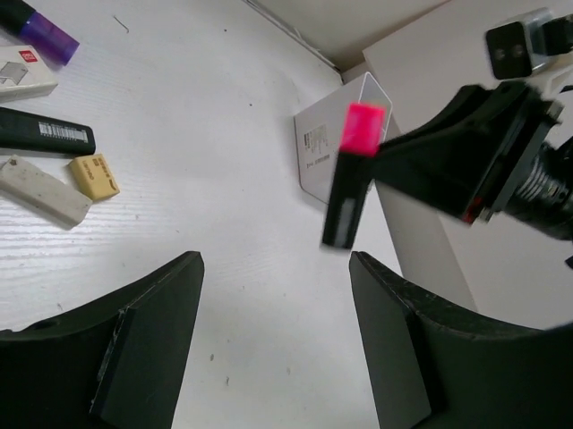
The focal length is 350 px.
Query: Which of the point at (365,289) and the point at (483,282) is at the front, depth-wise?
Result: point at (365,289)
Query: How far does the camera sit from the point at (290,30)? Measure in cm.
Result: 69.7
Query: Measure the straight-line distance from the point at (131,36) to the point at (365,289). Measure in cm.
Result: 35.0
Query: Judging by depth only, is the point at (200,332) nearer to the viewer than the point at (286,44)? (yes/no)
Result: Yes
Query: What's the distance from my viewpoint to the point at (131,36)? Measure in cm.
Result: 33.9
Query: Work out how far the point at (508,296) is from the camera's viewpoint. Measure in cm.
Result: 71.9
